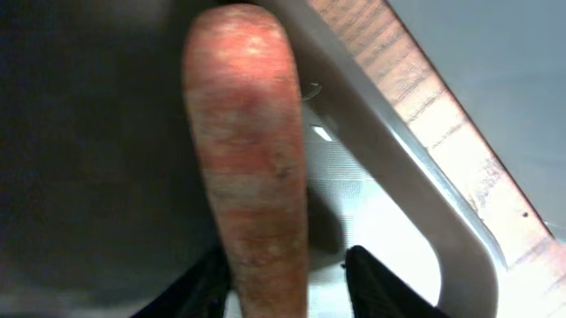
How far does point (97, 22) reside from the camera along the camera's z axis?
0.077 meters

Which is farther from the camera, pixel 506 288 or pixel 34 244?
pixel 506 288

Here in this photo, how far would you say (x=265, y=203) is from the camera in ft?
0.245

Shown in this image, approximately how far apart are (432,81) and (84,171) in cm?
11.2

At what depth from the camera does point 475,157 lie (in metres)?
0.101

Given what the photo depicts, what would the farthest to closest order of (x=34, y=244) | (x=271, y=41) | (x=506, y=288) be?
1. (x=506, y=288)
2. (x=34, y=244)
3. (x=271, y=41)

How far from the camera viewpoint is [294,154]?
7.4cm

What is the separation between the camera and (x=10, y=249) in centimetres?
8.8

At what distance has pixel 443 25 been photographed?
0.088m

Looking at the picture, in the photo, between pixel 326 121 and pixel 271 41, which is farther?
pixel 326 121

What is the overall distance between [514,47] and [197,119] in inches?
4.03

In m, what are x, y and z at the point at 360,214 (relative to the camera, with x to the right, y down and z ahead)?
(0.026, 0.019, 0.098)

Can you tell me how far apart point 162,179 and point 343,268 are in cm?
6.9

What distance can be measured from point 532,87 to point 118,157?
13.7cm

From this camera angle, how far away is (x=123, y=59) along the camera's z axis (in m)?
0.080

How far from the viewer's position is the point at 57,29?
7.6 centimetres

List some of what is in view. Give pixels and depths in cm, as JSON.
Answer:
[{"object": "grained wooden table", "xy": [407, 80], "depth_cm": 9.2}]

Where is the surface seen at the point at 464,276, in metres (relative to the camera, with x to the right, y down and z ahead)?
(0.065, 0.042, 0.102)
